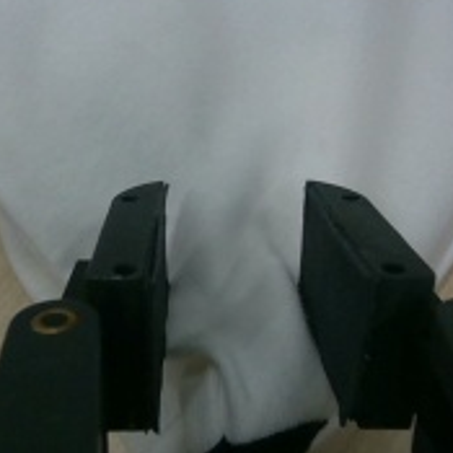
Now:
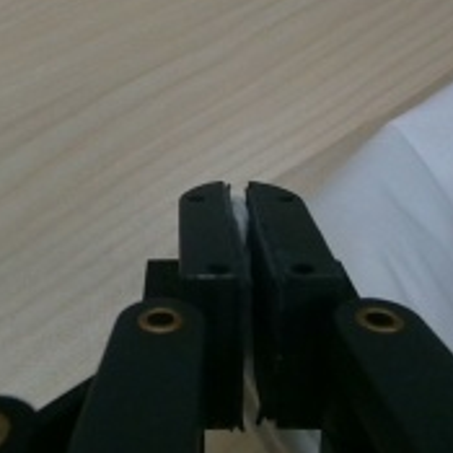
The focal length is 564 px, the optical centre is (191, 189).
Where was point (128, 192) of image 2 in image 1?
out of view
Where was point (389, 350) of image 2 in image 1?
on the gripper
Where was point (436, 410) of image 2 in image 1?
on the gripper
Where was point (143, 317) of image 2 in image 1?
on the gripper
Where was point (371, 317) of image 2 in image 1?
on the gripper
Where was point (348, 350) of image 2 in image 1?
on the gripper
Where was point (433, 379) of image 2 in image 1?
on the gripper
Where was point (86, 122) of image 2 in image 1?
out of view
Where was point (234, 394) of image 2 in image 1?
on the gripper
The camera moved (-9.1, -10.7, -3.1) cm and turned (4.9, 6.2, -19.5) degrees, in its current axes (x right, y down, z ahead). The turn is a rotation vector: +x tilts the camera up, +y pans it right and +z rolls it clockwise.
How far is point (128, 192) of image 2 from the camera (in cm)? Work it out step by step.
Same point in image 1: out of view, so can't triangulate
Depth ≈ 21.5 cm
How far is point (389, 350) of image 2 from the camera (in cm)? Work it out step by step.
Same point in image 1: it moves with the camera, so can't triangulate
Depth ≈ 6.4 cm
